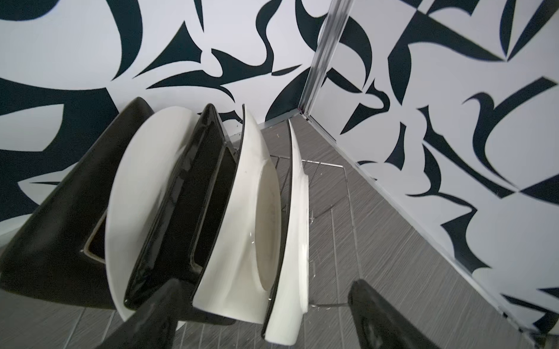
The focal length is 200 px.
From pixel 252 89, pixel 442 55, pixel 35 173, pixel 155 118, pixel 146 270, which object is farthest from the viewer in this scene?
pixel 252 89

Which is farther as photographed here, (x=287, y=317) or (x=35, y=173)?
(x=35, y=173)

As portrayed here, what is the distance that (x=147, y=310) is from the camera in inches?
2.43

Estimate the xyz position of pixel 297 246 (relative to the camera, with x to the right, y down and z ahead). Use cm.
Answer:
(1.5, 6.1, 18.1)

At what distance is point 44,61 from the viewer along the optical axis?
225 millimetres

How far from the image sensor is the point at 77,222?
158 mm

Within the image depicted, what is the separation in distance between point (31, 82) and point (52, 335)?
1.056ft

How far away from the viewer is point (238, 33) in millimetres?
365

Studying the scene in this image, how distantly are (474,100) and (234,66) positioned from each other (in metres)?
0.444

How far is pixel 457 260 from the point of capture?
511 mm

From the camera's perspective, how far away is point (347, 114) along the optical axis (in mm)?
576

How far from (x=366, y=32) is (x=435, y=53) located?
0.480 ft

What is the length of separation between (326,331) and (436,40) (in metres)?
0.512

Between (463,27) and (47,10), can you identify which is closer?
(47,10)

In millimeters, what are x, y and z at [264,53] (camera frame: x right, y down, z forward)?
(-35, -247, 434)

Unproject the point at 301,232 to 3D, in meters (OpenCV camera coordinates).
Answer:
(0.020, 0.052, 0.192)

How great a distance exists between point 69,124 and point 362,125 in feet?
1.997

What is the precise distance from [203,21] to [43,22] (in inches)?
7.48

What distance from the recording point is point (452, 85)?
15.20 inches

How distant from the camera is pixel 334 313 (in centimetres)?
34.9

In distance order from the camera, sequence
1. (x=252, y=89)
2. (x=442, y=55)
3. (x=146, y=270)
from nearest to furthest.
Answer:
(x=146, y=270) < (x=442, y=55) < (x=252, y=89)

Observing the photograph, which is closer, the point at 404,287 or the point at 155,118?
the point at 155,118

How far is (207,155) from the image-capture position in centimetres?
22.7
